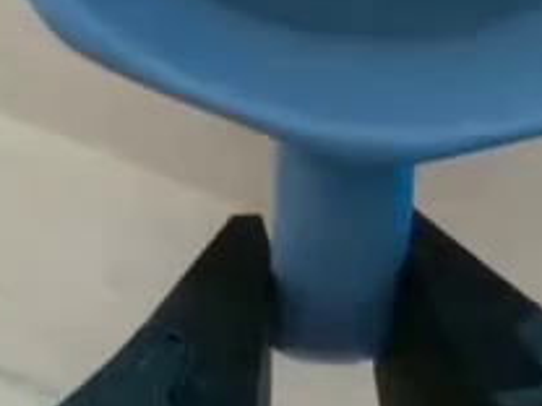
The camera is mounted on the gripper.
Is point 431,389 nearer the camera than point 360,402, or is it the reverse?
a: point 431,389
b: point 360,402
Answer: a
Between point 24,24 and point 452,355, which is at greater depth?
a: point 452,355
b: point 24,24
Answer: b
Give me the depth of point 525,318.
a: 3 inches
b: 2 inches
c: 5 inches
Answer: a
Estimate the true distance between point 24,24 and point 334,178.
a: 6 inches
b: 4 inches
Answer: a
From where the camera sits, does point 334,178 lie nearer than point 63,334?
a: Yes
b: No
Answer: a
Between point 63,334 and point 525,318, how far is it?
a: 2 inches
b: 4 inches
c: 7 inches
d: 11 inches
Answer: c
